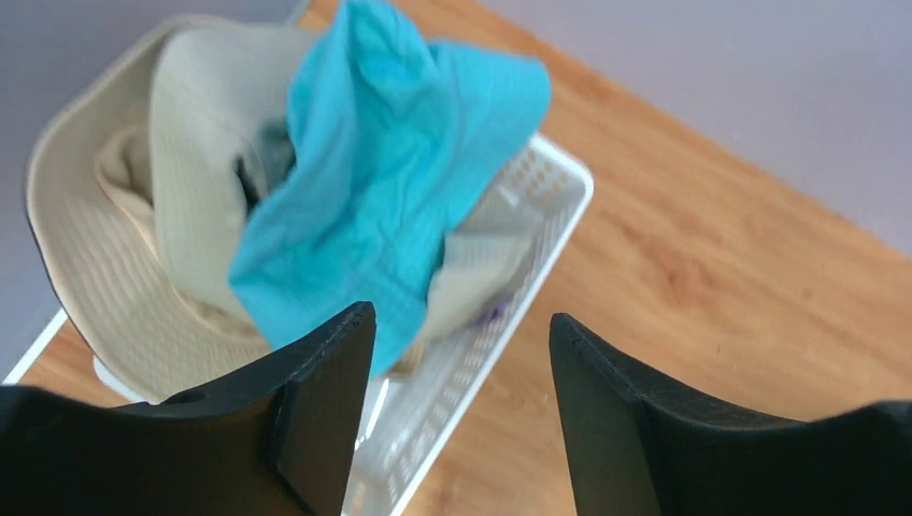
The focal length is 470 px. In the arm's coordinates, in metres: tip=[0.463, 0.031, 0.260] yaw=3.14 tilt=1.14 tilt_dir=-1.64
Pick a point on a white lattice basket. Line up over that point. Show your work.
White lattice basket: pixel (416, 407)
Where the gripper would land: (421, 357)
Error right in the picture ≈ 0.001 m
Error up in the picture ≈ -0.037 m
Picture right, in the arm's axes = (cos(yaw), sin(yaw)) = (cos(3.14), sin(3.14)) = (-1.000, 0.002)
Picture up, in the arm's axes = (-sin(yaw), cos(yaw)) = (-0.002, -1.000)
Move = error right * picture right + error up * picture up = 0.001 * (-1.000, 0.002) + (-0.037) * (-0.002, -1.000) = (-0.001, 0.037) m
New position = tip + move = (0.463, 0.031) + (-0.001, 0.037) = (0.462, 0.068) m
Distance to move = sqrt((-0.001)^2 + 0.037^2) = 0.037 m
Lined up before moving (within 0.02 m)? 0.037 >= 0.02, so no
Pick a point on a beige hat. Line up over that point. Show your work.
Beige hat: pixel (162, 153)
Where the gripper would land: (421, 357)
Error right in the picture ≈ -0.151 m
Error up in the picture ≈ 0.098 m
Picture right, in the arm's axes = (cos(yaw), sin(yaw)) = (cos(3.14), sin(3.14)) = (-1.000, 0.002)
Picture up, in the arm's axes = (-sin(yaw), cos(yaw)) = (-0.002, -1.000)
Move = error right * picture right + error up * picture up = -0.151 * (-1.000, 0.002) + 0.098 * (-0.002, -1.000) = (0.151, -0.098) m
New position = tip + move = (0.463, 0.031) + (0.151, -0.098) = (0.614, -0.067) m
Distance to move = sqrt(0.151^2 + (-0.098)^2) = 0.180 m
Lined up before moving (within 0.02 m)? 0.180 >= 0.02, so no
